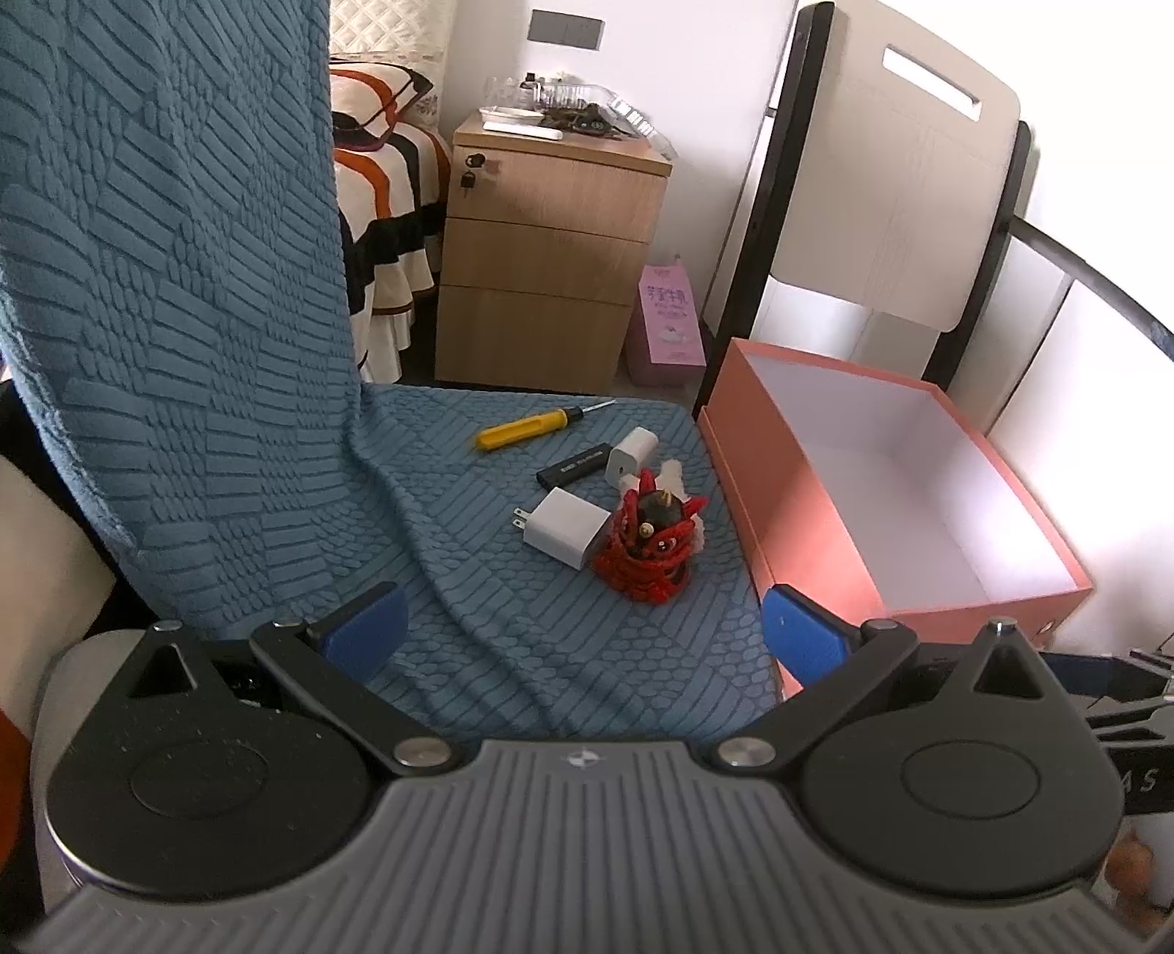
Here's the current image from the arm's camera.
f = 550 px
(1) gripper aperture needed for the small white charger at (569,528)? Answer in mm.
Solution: Approximately 59 mm.
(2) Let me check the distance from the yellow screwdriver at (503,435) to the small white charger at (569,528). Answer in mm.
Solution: Approximately 133 mm.
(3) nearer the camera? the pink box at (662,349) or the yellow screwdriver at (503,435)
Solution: The yellow screwdriver.
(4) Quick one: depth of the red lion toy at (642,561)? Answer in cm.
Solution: Approximately 37.7 cm.
